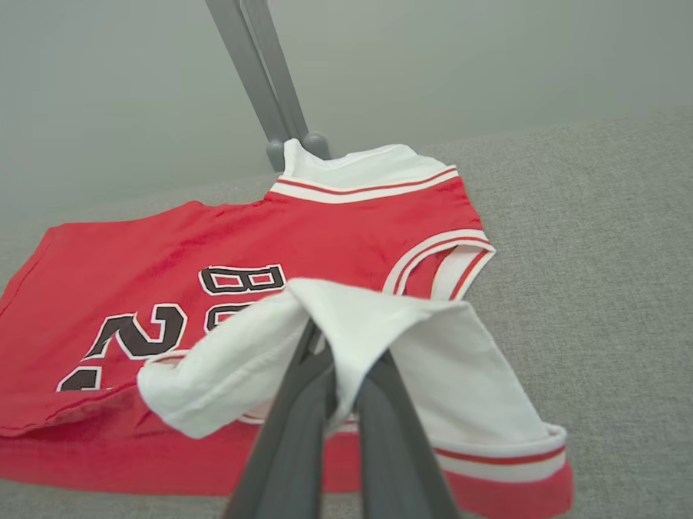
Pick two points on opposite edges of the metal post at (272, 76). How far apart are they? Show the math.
Physical size ≈ 7.6 cm
Endpoints: (244, 88), (289, 70)
Size in the image = √((289 - 244)² + (88 - 70)²) = 48 px
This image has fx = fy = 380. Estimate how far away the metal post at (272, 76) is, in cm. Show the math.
Depth = focal length · physical size / size in the image = 380 · 7.6 / 48 = 60.2 cm
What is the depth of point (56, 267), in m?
0.36
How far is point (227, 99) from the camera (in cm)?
59.8
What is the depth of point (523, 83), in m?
0.53
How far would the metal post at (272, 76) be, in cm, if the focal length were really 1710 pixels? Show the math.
Depth = focal length · physical size / size in the image = 1710 · 7.6 / 48 = 270.8 cm
